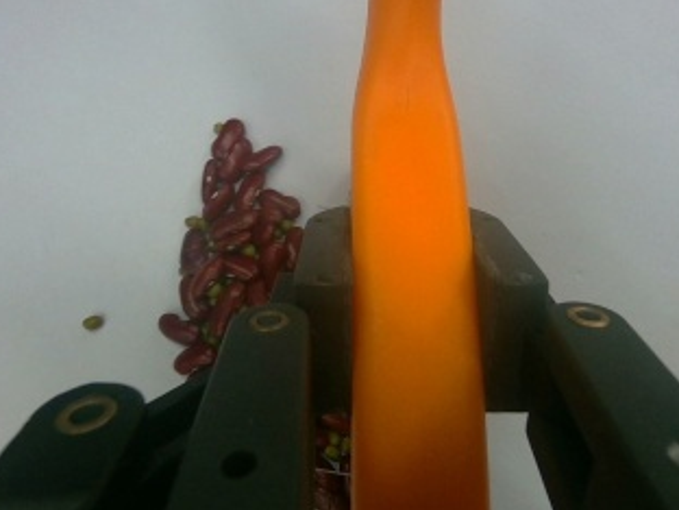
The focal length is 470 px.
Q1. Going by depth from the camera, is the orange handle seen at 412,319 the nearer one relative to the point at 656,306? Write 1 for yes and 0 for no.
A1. 1

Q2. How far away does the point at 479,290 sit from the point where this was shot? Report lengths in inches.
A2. 3.1 in

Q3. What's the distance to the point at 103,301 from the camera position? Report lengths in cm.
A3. 15.8 cm

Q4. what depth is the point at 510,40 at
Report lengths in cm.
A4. 17.9 cm

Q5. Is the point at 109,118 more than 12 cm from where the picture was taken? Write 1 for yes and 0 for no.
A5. 1

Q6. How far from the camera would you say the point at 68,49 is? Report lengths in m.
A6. 0.185 m

